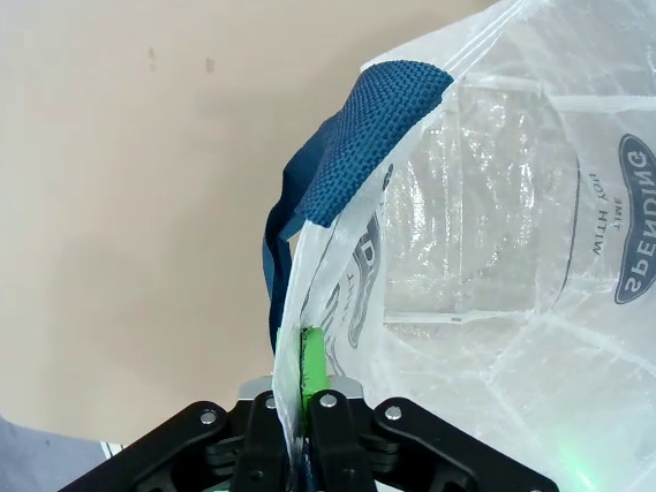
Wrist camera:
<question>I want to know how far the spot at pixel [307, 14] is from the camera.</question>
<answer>32.8 centimeters</answer>
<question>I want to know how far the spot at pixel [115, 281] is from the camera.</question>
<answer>38.2 centimeters</answer>
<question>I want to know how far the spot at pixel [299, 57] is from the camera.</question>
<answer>33.7 centimeters</answer>
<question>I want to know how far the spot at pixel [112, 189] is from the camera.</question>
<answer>36.0 centimeters</answer>
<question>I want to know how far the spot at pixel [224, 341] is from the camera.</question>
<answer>39.9 centimeters</answer>
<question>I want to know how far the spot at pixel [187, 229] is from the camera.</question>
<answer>37.1 centimeters</answer>
